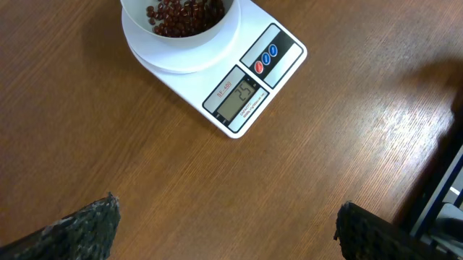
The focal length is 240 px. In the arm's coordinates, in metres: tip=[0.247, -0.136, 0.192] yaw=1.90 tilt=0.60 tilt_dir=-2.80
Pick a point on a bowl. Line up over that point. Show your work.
Bowl: at (172, 42)
Going straight down, the gripper lands at: (232, 180)
Offset right in the image ~ -0.062 m
Offset up in the image ~ 0.145 m
Image right, in the arm's axes = (cos(yaw), sin(yaw)) = (cos(1.90), sin(1.90)) = (-0.323, 0.946)
Image up, in the arm's axes = (-sin(yaw), cos(yaw)) = (-0.946, -0.323)
Move = offset right * image right + offset up * image up = -0.062 * (-0.323, 0.946) + 0.145 * (-0.946, -0.323) = (-0.117, -0.105) m
Target = tip + move = (0.247, -0.136) + (-0.117, -0.105) = (0.130, -0.241) m
Length of the move = sqrt((-0.117)**2 + (-0.105)**2) = 0.157 m
Lined up already (within 0.02 m)? 0.157 >= 0.02, so no
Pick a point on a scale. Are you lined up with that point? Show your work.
Scale: at (228, 74)
Going straight down, the gripper lands at: (232, 180)
Offset right in the image ~ -0.005 m
Offset up in the image ~ 0.130 m
Image right, in the arm's axes = (cos(yaw), sin(yaw)) = (cos(1.90), sin(1.90)) = (-0.323, 0.946)
Image up, in the arm's axes = (-sin(yaw), cos(yaw)) = (-0.946, -0.323)
Move = offset right * image right + offset up * image up = -0.005 * (-0.323, 0.946) + 0.130 * (-0.946, -0.323) = (-0.121, -0.047) m
Target = tip + move = (0.247, -0.136) + (-0.121, -0.047) = (0.126, -0.183) m
Length of the move = sqrt((-0.121)**2 + (-0.047)**2) = 0.130 m
Lined up (within 0.02 m)? 0.130 >= 0.02, so no
